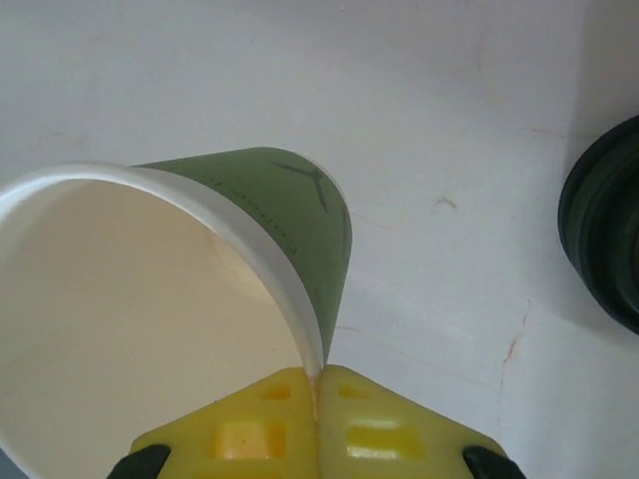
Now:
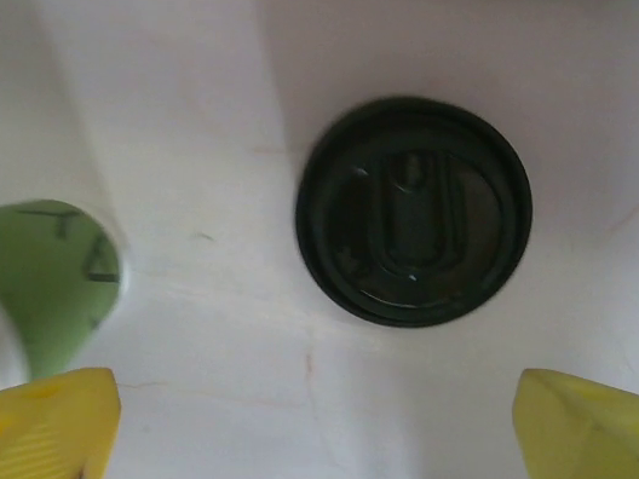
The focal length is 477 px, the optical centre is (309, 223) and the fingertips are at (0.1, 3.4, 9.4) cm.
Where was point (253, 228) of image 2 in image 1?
[503, 205]
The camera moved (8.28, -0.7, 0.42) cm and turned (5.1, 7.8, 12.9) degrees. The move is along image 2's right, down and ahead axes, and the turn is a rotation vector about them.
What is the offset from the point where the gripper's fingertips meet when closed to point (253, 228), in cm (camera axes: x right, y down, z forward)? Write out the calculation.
Match in image 1: (503, 205)
Lens distortion: small
Corrected for the turn = (503, 205) rotated by (-5.1, -7.8, -12.9) degrees = (427, 213)
Disparity in x = 427 − 253 = 174 px
Pixels from centre = 427 − 309 = 118 px
Depth = (focal length × move right − pixels from centre × move ahead) ÷ disparity = (477 × 8.28 − 118 × 0.42) ÷ 174 = (3949.56 − 49.56) ÷ 174 = 3900 ÷ 174 = 22.4 cm
Right of the camera = (x − centre x) × depth ÷ focal length = (253 − 309) × 22.4 ÷ 477 = -2.6 cm
Down from the camera = (y − centre y) × depth ÷ focal length = (228 − 223) × 22.4 ÷ 477 = 0.2 cm
Offset = (right, down, depth) − fingertips = (-2.6, 0.2, 22.4) − (0.1, 3.4, 9.4) = (-2.7, -3.2, 13.0) cm
Between the fingers? no
